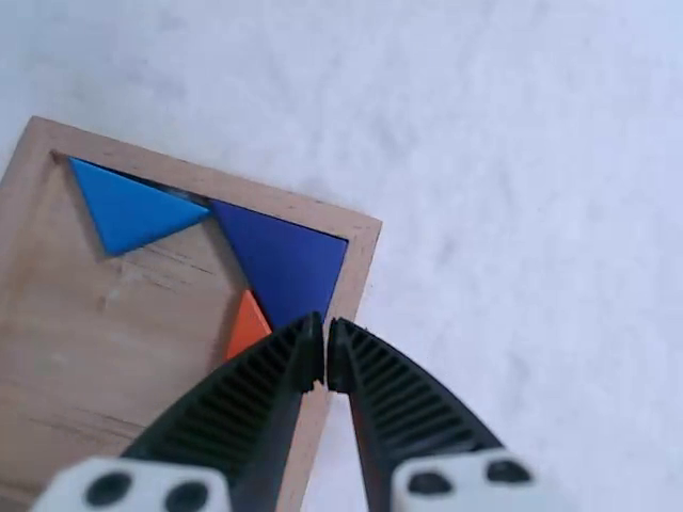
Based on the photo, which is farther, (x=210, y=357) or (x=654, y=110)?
(x=654, y=110)

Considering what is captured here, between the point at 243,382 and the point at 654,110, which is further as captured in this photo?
the point at 654,110

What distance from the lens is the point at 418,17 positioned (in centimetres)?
18.2

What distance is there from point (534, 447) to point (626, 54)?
0.150 m

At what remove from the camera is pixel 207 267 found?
161mm

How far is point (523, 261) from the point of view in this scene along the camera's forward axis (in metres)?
0.171

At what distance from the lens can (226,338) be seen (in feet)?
0.517

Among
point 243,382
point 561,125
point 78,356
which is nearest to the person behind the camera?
point 243,382

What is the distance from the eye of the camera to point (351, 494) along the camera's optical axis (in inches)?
6.14

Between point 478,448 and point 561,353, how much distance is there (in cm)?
10.2

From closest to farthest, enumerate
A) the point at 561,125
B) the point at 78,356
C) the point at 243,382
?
the point at 243,382, the point at 78,356, the point at 561,125

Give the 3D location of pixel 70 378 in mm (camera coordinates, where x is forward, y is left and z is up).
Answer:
(153, 83, -41)

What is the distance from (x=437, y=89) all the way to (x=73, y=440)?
169mm

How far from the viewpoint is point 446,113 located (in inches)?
6.95

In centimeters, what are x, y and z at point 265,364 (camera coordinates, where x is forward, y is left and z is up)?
(10.7, 1.5, -2.5)

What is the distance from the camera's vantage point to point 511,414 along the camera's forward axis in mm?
163

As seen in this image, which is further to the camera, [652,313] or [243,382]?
[652,313]

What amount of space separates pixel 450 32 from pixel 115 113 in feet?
0.408

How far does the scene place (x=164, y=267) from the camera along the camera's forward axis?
0.525 feet

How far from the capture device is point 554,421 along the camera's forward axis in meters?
0.164

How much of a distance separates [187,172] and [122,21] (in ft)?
0.213

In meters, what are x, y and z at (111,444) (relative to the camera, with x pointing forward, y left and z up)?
(0.152, 0.070, -0.061)

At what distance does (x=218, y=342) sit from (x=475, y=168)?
4.24 inches
